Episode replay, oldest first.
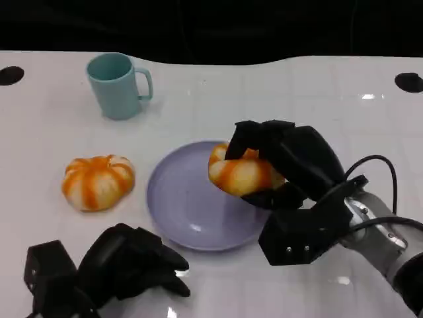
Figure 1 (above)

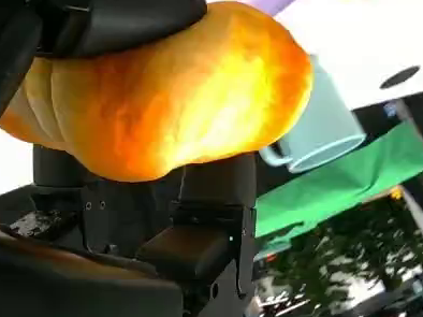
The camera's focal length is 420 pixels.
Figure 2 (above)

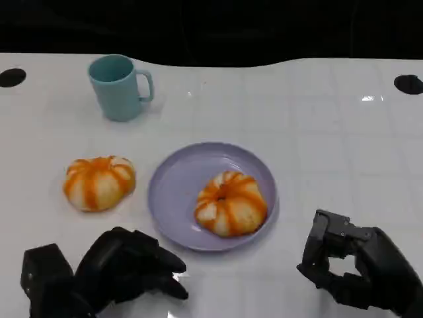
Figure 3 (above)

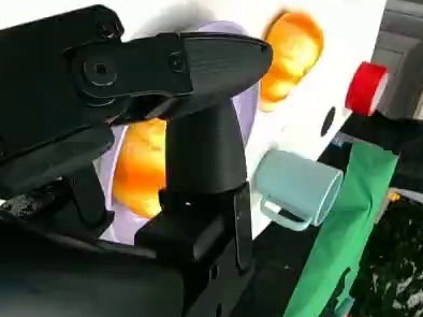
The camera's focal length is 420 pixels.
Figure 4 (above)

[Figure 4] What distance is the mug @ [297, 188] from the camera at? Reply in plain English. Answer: Its depth is about 53 cm.
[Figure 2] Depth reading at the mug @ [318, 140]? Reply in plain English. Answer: Looks like 39 cm.
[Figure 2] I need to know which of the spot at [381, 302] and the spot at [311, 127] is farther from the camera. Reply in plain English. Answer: The more distant is the spot at [381, 302].
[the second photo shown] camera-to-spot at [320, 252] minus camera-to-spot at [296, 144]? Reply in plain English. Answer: About 405 cm.
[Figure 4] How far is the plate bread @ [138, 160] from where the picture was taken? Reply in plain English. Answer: 28 cm, roughly.
